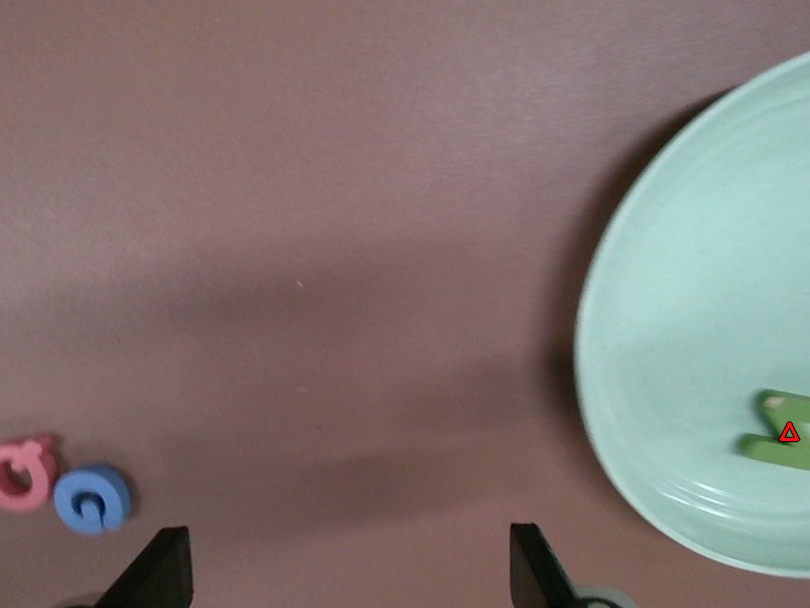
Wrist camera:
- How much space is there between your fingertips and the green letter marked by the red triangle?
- It's 18.7 cm.
